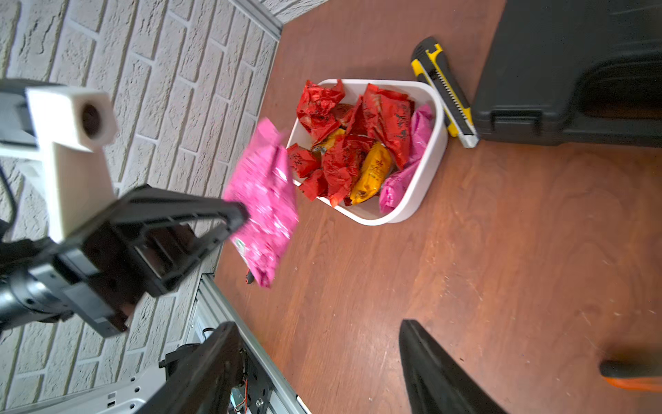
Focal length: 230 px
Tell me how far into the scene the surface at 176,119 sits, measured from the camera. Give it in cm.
58.6 centimetres.

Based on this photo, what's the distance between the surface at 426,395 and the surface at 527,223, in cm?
Around 22.4 centimetres.

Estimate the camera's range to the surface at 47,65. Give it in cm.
Its depth is about 43.3 centimetres.

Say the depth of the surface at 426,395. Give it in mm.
Around 78 millimetres.

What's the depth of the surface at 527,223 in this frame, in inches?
Close to 8.8 inches.

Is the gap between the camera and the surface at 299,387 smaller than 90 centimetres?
Yes.

